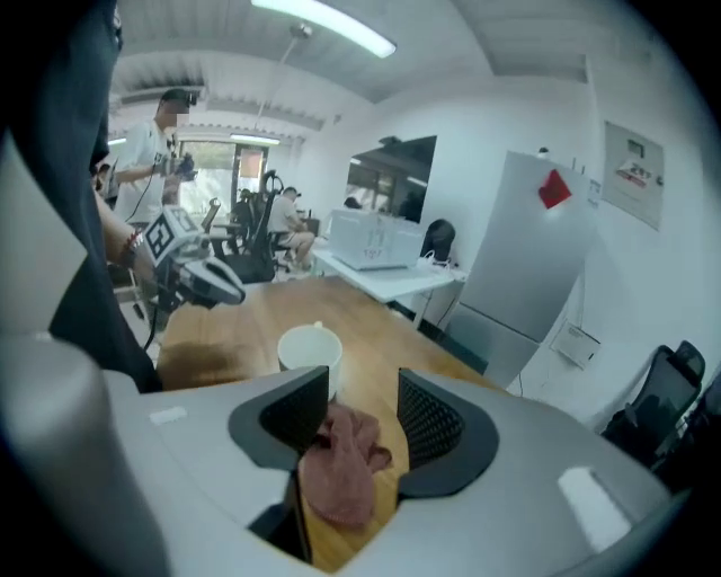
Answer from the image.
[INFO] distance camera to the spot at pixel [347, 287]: 64.3 cm
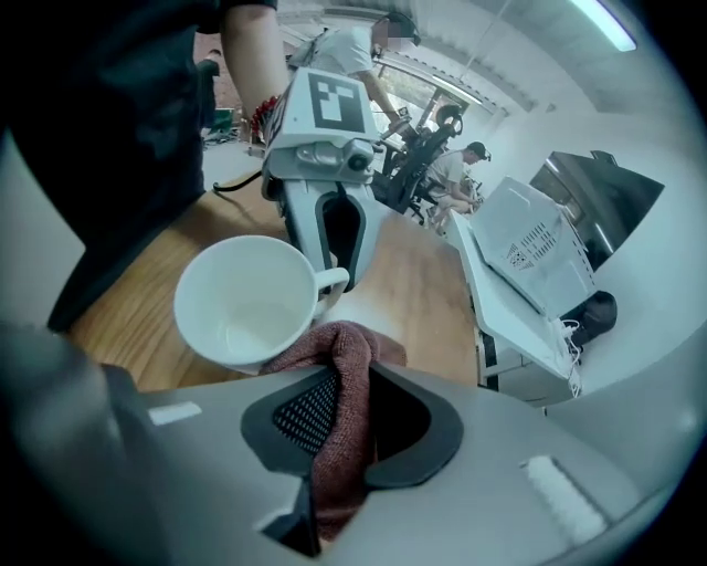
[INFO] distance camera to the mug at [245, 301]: 11.9 cm
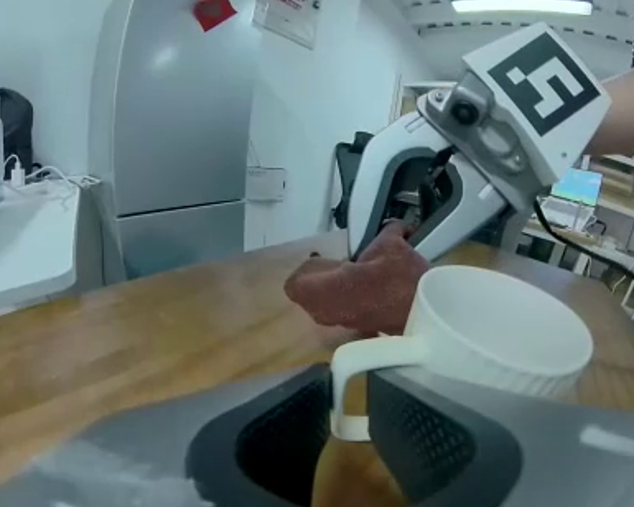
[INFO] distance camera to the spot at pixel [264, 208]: 147.9 cm
